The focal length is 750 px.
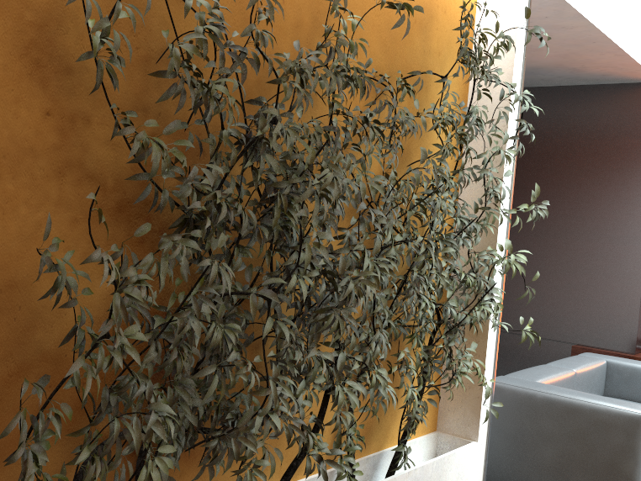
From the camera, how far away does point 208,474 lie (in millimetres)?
2770

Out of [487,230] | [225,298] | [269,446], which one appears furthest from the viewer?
[487,230]

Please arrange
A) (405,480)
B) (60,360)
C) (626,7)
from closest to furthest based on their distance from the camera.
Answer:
(60,360)
(405,480)
(626,7)

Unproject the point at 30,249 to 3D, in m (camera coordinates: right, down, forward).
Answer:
(-0.82, 0.03, 2.08)

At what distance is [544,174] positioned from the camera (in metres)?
7.22

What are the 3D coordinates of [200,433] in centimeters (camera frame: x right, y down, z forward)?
(-42, 67, 259)

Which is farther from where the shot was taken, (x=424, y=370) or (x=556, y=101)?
(x=556, y=101)

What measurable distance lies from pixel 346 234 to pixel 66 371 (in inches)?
46.5

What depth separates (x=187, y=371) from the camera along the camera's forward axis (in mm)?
2299

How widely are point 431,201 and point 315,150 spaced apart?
70 cm

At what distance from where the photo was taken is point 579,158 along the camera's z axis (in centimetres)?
704

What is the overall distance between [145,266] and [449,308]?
2090 mm

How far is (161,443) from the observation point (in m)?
2.38

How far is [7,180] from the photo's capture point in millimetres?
2007

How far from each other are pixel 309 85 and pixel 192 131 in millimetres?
518

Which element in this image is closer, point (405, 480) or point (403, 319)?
point (405, 480)

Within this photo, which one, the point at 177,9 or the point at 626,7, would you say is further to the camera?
the point at 626,7

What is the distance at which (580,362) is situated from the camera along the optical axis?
18.2 ft

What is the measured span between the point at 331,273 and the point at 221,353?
0.48 m

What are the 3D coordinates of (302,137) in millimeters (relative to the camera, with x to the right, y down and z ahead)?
(-63, -355, 2569)

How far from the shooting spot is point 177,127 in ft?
6.98

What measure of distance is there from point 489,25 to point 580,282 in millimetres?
3549

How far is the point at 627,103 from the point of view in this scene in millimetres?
6809
